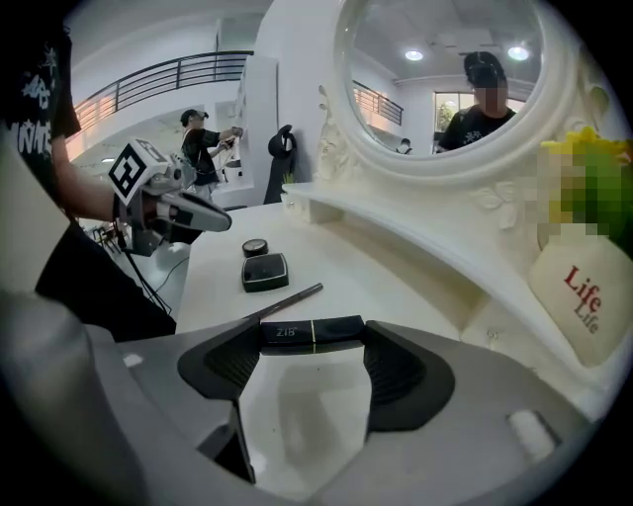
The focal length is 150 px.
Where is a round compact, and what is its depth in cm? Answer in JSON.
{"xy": [255, 246], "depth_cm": 26.9}
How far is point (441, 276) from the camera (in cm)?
21.2
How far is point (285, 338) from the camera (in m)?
0.081
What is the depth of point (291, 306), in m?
0.179
